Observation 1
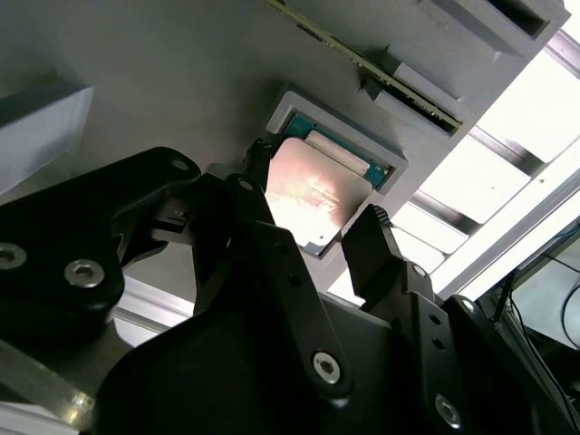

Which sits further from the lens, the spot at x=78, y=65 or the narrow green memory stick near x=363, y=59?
The spot at x=78, y=65
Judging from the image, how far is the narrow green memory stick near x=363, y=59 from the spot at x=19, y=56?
13.2 cm
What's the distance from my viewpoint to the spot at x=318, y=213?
15.3 cm
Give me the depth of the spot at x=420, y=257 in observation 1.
19.6 cm
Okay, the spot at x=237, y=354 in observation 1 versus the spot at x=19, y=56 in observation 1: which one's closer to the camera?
The spot at x=237, y=354 in observation 1
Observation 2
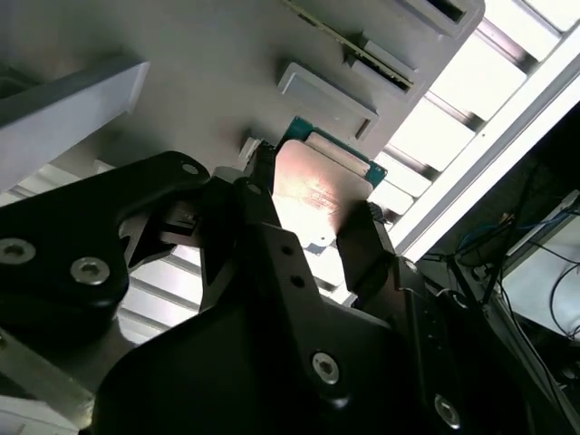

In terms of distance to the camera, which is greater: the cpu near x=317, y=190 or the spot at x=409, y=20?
The spot at x=409, y=20
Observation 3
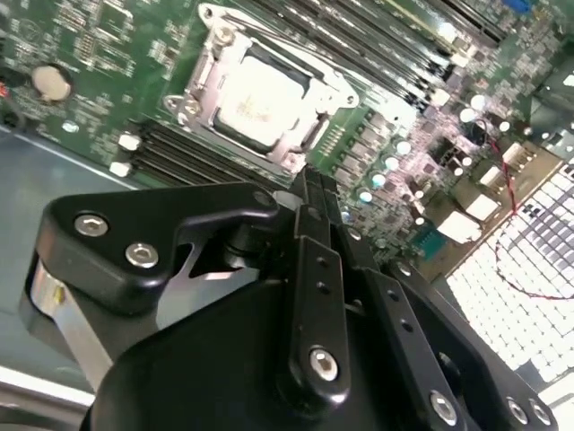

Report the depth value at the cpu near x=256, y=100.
21.0 cm
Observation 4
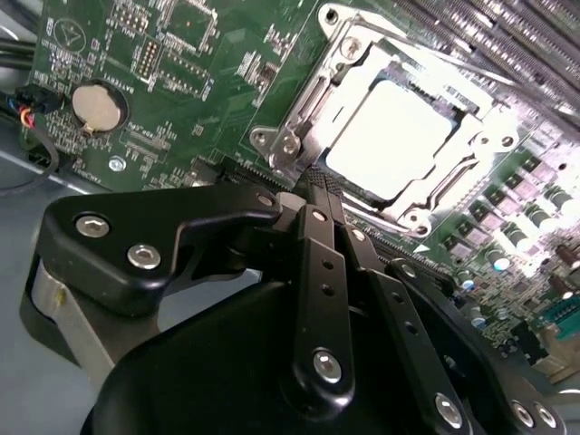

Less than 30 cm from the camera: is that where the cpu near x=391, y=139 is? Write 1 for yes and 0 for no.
1
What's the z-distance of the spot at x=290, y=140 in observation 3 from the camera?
22.3 cm
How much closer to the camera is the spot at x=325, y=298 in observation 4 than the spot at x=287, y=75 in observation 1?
6.0 cm
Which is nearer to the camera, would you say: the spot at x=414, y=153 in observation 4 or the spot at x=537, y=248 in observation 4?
The spot at x=414, y=153 in observation 4
